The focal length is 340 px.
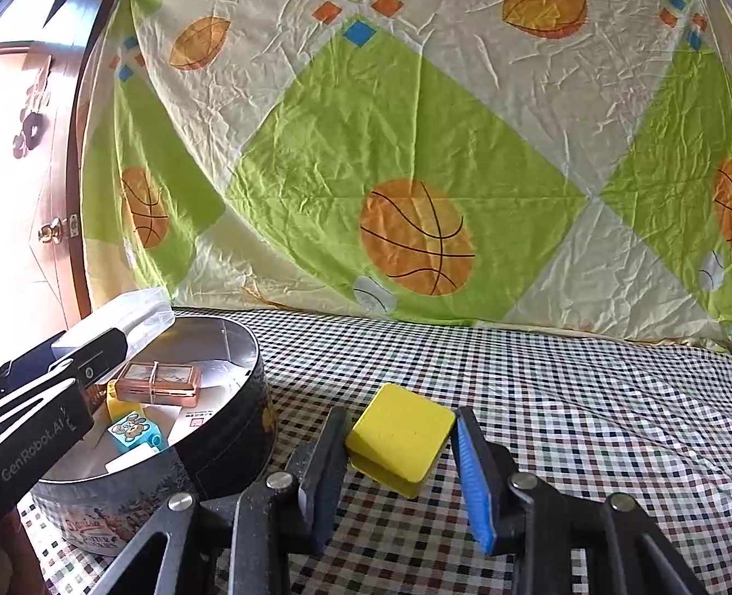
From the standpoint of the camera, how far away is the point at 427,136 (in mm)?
398

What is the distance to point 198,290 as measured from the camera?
0.562 metres

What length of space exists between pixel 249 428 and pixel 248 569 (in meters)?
0.173

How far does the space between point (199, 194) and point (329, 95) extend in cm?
27.4

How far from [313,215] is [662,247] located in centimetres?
51.2

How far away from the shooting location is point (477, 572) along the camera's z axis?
0.426 feet

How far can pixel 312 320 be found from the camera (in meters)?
0.510

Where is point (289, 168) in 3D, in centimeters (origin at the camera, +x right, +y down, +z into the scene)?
(-11.2, -18.6, 45.4)

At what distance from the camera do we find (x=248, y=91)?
0.431 meters

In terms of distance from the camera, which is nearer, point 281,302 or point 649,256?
point 649,256

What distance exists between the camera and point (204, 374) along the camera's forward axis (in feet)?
1.095

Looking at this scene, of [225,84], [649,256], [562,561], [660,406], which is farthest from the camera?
[225,84]

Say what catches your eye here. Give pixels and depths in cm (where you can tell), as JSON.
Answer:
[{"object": "yellow block", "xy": [401, 440], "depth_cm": 10.1}, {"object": "tin", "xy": [230, 384]}, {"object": "copper-coloured case", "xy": [158, 382], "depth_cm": 22.7}]

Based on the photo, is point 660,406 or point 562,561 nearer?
point 562,561

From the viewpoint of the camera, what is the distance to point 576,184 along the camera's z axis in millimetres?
365

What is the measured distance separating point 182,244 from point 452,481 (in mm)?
567

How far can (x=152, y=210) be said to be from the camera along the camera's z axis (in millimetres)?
532

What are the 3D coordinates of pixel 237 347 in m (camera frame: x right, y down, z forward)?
(-0.136, 0.050, 0.336)
